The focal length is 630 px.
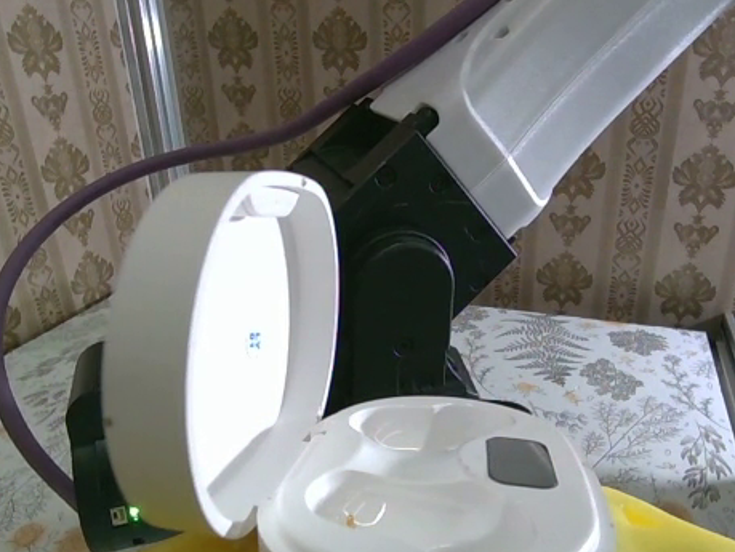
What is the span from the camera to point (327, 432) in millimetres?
85

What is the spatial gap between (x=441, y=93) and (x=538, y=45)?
0.037 meters

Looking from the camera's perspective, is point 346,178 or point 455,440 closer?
point 455,440

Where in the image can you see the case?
[439, 551]

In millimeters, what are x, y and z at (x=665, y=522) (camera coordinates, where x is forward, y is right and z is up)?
(72, 37, -30)

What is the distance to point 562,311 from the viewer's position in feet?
2.501

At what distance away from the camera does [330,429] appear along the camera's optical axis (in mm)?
86

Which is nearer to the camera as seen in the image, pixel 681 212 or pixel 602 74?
pixel 602 74

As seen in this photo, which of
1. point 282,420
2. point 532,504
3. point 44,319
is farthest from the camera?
point 44,319

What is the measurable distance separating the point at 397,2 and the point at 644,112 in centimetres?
29.8

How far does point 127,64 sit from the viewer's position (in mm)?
822

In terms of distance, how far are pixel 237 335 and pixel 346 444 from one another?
0.81 inches

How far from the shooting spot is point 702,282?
27.00 inches

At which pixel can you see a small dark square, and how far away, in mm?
(522, 463), 77 mm

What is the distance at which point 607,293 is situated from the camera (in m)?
0.731

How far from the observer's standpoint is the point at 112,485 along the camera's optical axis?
200 mm

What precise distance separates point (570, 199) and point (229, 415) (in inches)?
27.00

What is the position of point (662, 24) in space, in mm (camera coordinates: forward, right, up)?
(209, 102, 87)

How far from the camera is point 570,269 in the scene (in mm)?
738
